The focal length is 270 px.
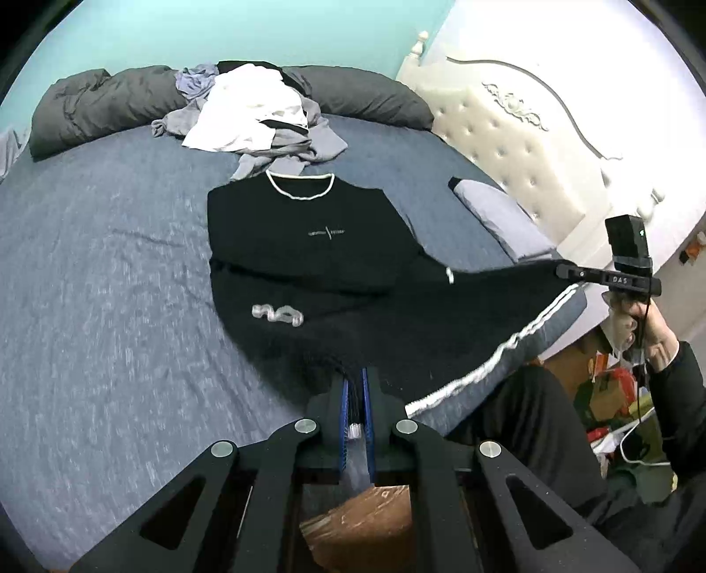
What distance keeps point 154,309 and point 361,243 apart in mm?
377

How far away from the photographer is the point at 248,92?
551 mm

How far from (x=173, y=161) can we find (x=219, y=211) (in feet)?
0.837

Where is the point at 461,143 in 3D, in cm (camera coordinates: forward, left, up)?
(101.6, -47.6, 71.6)

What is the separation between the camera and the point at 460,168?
98.8 centimetres

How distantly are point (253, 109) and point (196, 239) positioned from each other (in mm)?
436

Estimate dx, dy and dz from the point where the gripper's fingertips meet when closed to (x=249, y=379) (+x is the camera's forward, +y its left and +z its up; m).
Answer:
(0.176, 0.130, -0.062)

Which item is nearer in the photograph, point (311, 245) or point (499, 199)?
point (311, 245)

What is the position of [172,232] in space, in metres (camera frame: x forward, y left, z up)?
(0.370, 0.308, 0.115)

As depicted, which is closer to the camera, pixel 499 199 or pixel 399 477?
pixel 399 477

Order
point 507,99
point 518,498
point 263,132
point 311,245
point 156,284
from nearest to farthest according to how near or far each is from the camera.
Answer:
point 518,498, point 156,284, point 311,245, point 263,132, point 507,99

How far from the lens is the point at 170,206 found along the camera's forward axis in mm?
399

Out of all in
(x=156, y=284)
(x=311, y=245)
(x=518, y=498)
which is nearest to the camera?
(x=518, y=498)

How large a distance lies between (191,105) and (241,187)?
1.501 feet

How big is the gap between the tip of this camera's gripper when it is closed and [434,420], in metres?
0.290

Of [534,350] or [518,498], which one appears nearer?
[518,498]

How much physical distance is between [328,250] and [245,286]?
165mm

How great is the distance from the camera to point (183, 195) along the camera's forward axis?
426mm

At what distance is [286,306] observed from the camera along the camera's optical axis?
1.247 feet

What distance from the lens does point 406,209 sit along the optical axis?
665 mm

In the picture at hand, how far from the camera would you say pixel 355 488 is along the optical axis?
270mm

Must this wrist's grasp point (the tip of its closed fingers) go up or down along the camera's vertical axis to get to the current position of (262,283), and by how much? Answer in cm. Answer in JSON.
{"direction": "up", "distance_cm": 6.0}

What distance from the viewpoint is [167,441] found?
0.220 metres

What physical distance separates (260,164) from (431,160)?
2.313ft

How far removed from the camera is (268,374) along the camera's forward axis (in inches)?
12.52

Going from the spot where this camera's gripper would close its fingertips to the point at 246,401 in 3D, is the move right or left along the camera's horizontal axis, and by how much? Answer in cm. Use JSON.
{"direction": "left", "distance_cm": 13.0}

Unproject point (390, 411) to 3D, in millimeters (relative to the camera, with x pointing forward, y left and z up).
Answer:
(88, -12, -39)
